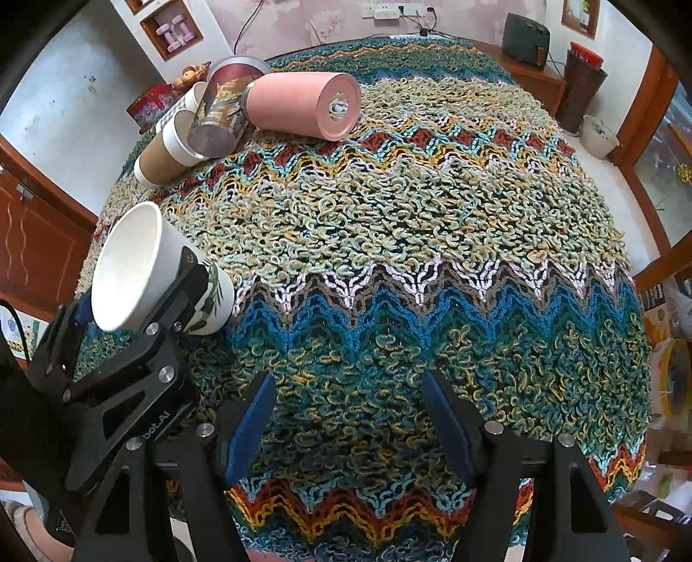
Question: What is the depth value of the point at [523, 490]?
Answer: That's 108 millimetres.

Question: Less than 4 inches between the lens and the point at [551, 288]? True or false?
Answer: false

